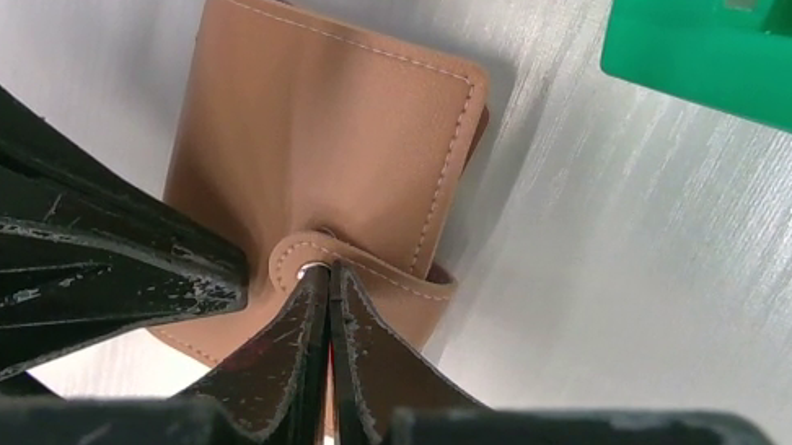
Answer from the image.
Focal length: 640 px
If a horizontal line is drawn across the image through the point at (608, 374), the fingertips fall above it.
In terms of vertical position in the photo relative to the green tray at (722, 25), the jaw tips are further down.
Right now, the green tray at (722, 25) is 9.4 cm from the gripper tips.
